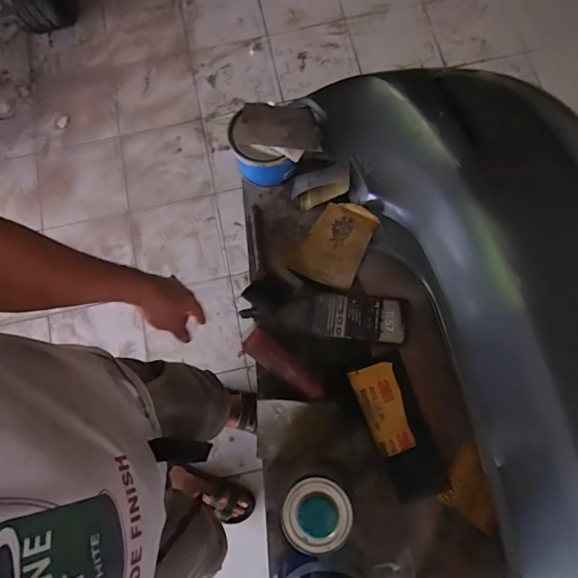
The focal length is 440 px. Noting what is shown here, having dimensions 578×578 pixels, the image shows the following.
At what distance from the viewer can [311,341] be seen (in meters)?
0.76

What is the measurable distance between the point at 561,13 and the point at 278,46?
1.09 metres

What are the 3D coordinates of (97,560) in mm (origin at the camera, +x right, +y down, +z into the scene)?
(-126, 178, 290)

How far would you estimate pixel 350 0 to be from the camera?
5.500 feet

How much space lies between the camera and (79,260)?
1.608ft

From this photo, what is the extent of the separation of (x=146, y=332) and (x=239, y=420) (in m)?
0.39

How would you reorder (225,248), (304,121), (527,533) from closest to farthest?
(527,533), (304,121), (225,248)

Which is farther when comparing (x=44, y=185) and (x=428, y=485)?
(x=44, y=185)

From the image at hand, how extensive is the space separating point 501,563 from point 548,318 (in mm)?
370

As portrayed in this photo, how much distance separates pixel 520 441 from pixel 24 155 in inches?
67.76

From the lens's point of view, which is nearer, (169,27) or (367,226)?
(367,226)

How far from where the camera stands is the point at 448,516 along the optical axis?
68.9 centimetres

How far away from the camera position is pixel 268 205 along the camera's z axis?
0.84m

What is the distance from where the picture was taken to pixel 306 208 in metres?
0.83

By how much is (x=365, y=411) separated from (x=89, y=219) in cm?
118.4

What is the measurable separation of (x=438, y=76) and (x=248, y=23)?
109.9 cm

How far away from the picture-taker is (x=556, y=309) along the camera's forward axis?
25.60 inches

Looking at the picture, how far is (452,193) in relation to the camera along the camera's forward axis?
69.5 centimetres

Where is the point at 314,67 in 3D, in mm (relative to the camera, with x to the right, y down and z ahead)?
(93, -802, 1596)

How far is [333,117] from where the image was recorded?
0.84 m

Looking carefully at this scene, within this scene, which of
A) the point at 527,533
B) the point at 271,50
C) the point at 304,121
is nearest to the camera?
the point at 527,533

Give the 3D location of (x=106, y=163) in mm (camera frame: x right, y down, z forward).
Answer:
(-634, -437, 1535)
